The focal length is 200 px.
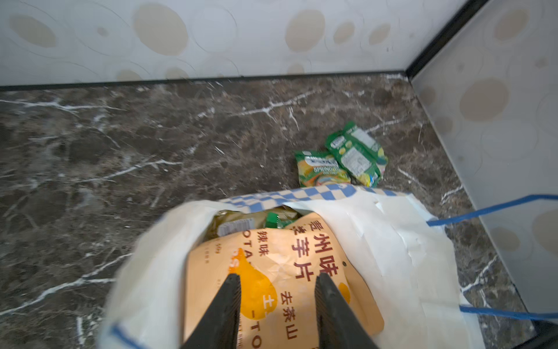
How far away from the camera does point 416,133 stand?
573 mm

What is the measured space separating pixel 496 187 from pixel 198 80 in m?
0.840

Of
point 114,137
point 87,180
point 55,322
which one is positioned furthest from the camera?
point 114,137

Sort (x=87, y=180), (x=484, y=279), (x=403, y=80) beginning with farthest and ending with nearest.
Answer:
(x=403, y=80) → (x=484, y=279) → (x=87, y=180)

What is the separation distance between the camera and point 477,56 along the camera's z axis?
0.527 metres

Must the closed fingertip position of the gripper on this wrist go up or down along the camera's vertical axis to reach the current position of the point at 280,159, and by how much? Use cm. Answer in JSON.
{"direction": "up", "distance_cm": 8.5}

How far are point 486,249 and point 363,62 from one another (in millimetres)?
579

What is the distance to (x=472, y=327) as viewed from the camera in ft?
0.548

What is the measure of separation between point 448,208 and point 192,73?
750mm

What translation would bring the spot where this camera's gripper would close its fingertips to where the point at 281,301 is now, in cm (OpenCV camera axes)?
(0.7, 11.0, 17.1)

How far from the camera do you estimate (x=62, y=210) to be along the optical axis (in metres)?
0.363

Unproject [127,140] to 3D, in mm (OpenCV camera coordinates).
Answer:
(-327, -70, 427)

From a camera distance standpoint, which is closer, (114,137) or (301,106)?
(114,137)

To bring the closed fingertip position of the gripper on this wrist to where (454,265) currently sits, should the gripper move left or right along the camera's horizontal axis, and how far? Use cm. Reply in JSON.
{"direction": "right", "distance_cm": 16.7}

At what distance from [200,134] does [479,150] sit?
0.755 metres

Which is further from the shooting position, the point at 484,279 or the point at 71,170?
the point at 484,279

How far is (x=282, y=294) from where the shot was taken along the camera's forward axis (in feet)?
0.884

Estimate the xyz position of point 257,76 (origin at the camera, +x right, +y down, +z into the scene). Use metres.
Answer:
(-0.056, -0.273, 0.581)

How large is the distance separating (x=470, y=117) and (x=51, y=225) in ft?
3.318

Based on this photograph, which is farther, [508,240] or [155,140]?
[508,240]

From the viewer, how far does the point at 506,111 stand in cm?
48.8

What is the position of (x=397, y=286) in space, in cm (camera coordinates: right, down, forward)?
(14.6, 12.7, 23.6)

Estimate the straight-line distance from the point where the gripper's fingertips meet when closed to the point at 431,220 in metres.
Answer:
0.187

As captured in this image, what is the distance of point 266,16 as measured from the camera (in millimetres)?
446

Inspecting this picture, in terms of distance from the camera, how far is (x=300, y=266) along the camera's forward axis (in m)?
0.291

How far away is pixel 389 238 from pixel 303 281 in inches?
5.12

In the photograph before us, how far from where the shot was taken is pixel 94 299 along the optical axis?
328mm
